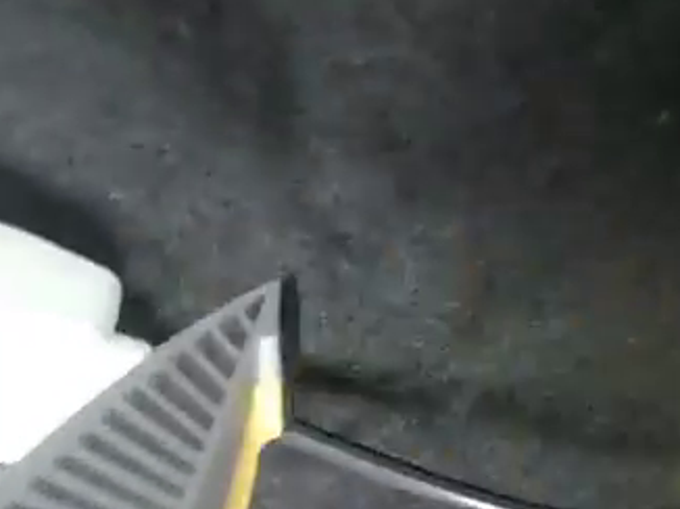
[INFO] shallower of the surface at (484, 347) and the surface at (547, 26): surface at (547, 26)
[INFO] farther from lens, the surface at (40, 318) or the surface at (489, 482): surface at (489, 482)
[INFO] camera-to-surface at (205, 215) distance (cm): 14
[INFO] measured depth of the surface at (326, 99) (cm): 13
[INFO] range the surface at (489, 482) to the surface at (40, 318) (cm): 9
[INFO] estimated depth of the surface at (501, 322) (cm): 16
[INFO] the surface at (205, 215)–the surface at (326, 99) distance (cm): 3
